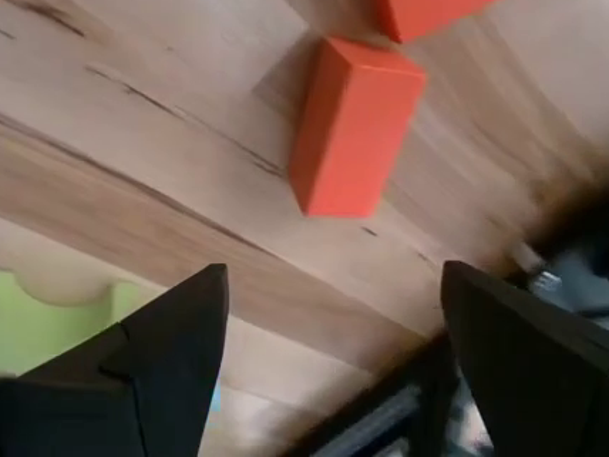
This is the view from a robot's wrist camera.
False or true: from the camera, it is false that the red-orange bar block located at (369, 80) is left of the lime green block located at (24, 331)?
true
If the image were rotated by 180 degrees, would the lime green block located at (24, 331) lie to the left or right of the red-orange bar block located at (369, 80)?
right
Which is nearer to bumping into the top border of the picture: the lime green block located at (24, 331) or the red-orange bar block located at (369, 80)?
the red-orange bar block
